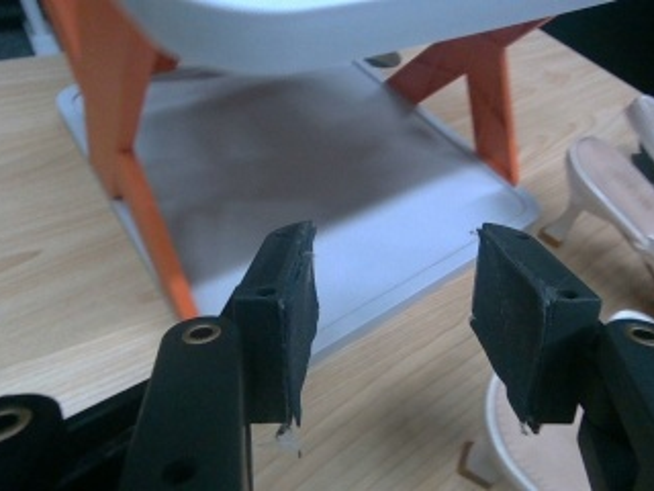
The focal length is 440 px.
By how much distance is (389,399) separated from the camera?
8.36 inches

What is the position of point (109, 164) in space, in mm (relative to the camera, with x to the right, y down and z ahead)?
(-101, -38, 212)

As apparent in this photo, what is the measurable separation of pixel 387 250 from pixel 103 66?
0.169 m

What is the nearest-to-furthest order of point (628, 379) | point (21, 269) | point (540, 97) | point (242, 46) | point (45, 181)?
1. point (628, 379)
2. point (242, 46)
3. point (21, 269)
4. point (45, 181)
5. point (540, 97)

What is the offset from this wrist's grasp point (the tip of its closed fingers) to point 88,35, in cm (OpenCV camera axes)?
(-9.5, -7.5, 3.7)

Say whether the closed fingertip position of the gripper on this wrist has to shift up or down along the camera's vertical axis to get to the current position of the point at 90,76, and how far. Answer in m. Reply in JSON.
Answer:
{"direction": "up", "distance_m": 0.068}

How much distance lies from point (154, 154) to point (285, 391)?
25.1cm

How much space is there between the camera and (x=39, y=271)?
235 millimetres

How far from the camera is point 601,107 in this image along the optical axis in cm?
42.7

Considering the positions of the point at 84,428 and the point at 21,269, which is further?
the point at 21,269

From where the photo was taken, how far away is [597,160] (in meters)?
0.245

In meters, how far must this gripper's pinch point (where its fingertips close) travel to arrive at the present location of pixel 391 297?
0.130

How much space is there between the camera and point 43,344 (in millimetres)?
211

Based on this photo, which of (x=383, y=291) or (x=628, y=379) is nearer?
(x=628, y=379)

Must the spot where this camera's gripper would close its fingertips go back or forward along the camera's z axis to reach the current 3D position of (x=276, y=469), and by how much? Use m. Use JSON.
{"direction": "forward", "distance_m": 0.076}

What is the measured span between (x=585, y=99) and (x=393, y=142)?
24.7 centimetres

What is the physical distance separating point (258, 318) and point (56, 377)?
0.173 m

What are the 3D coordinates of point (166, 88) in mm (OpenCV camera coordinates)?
(-120, -117, 338)

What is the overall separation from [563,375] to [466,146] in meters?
0.287

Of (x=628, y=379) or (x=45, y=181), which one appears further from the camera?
(x=45, y=181)

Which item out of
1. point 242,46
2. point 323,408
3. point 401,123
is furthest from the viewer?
point 401,123

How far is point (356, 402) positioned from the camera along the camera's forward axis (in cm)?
21.0

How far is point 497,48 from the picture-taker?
28.2 centimetres

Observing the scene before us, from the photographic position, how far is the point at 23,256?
23.9 centimetres

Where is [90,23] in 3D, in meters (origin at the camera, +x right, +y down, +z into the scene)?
(-0.074, -0.070, 0.143)

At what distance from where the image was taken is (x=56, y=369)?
204 mm

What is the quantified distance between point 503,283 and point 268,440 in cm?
14.5
